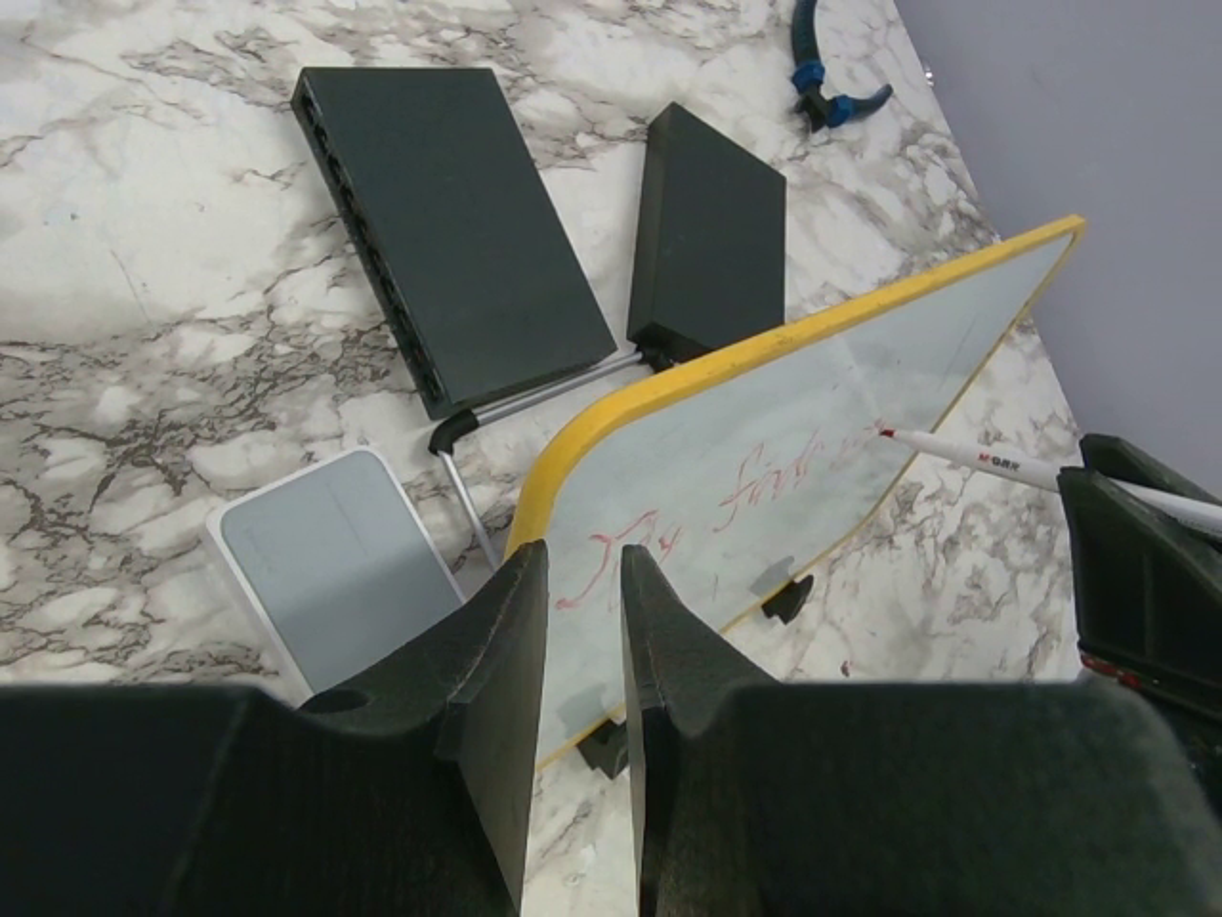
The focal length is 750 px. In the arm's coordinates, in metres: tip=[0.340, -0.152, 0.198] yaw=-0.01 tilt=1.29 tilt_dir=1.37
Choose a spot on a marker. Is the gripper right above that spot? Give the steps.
Marker: at (1012, 467)
Going straight down, the gripper lands at: (341, 653)
Gap right in the image ≈ 0.182 m
Gap up in the image ≈ 0.060 m
Image right, in the arm's axes = (cos(yaw), sin(yaw)) = (cos(-0.01), sin(-0.01)) = (1.000, -0.010)
Image up, in the arm's axes = (-sin(yaw), cos(yaw)) = (0.010, 1.000)
Move = gap right × image right + gap up × image up = 0.182 × (1.000, -0.010) + 0.060 × (0.010, 1.000) = (0.183, 0.058) m
Goal = tip + move = (0.340, -0.152) + (0.183, 0.058) = (0.523, -0.094) m
Distance to move = √(0.183² + 0.058²) = 0.192 m
Lined up (within 0.02 m)? 0.192 ≥ 0.02, so no
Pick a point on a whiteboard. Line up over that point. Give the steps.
Whiteboard: at (745, 459)
Going straight down, the gripper lands at: (341, 653)
Gap right in the image ≈ 0.067 m
Gap up in the image ≈ 0.044 m
Image right, in the arm's axes = (cos(yaw), sin(yaw)) = (cos(-0.01), sin(-0.01)) = (1.000, -0.010)
Image up, in the arm's axes = (-sin(yaw), cos(yaw)) = (0.010, 1.000)
Move = gap right × image right + gap up × image up = 0.067 × (1.000, -0.010) + 0.044 × (0.010, 1.000) = (0.067, 0.043) m
Goal = tip + move = (0.340, -0.152) + (0.067, 0.043) = (0.407, -0.109) m
Distance to move = √(0.067² + 0.043²) = 0.080 m
Lined up before the move (within 0.02 m)? 0.080 ≥ 0.02, so no
